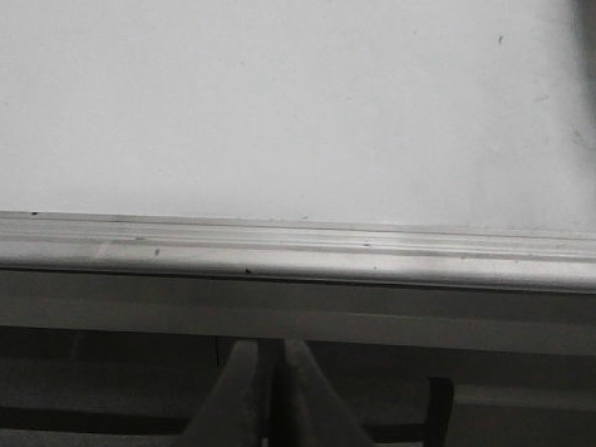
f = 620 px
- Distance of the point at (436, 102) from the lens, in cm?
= 21.7
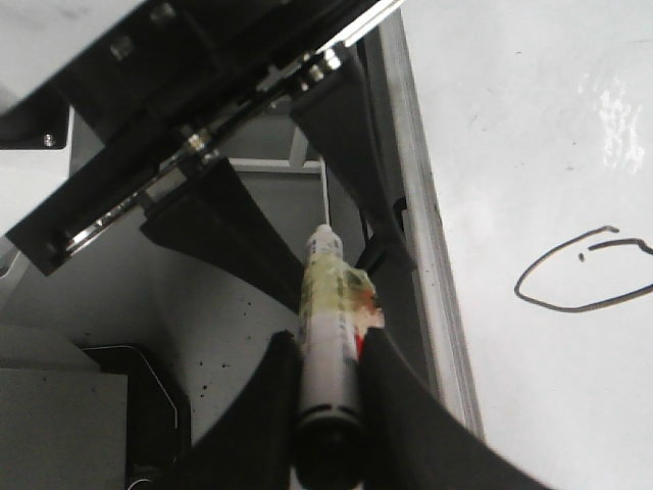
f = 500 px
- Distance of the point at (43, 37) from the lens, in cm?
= 6.4
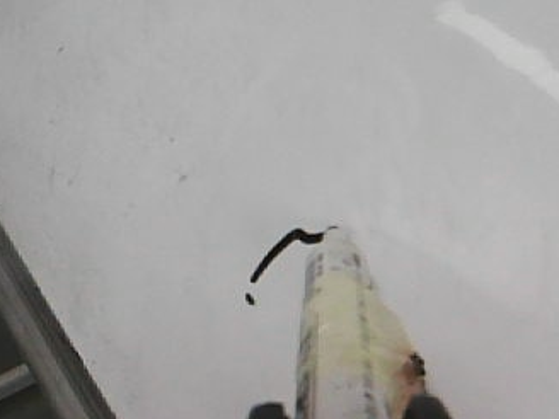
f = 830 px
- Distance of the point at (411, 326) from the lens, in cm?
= 20.0
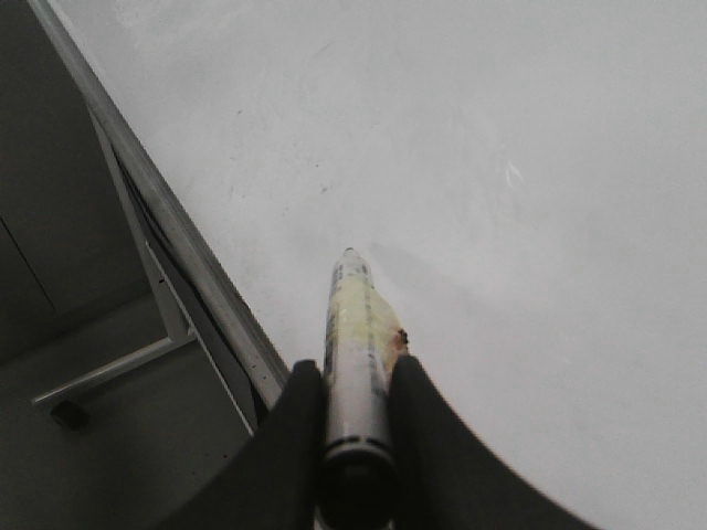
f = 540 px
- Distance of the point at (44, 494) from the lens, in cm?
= 106.9
